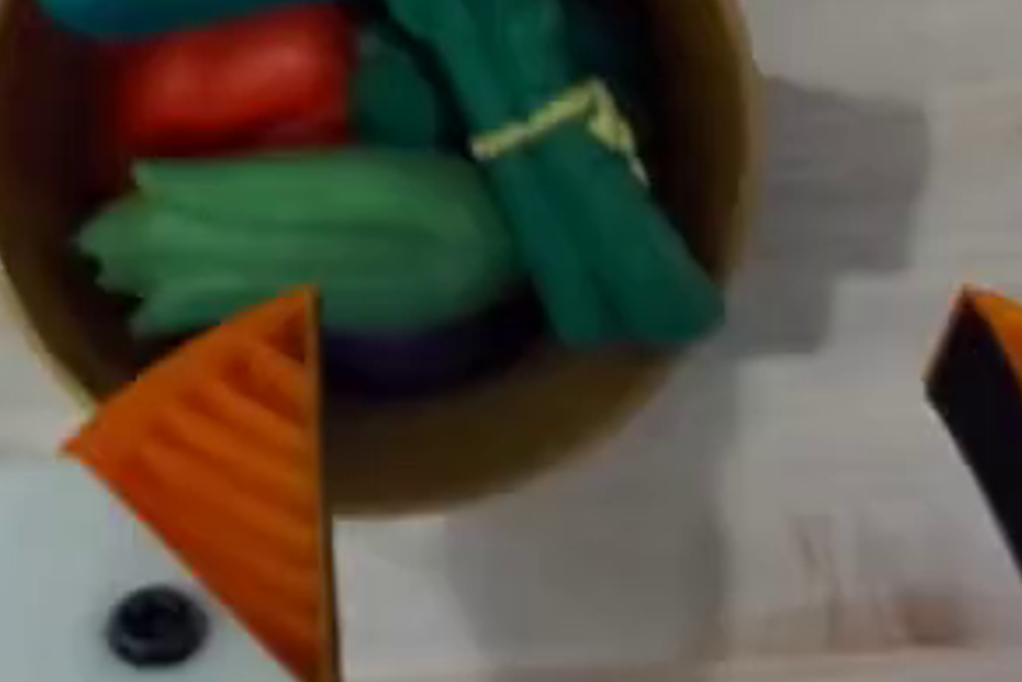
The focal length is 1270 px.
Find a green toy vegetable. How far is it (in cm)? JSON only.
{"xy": [369, 222], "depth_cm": 24.8}
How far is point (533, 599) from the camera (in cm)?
35.1
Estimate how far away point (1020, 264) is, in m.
0.324
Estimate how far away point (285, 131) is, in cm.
26.3
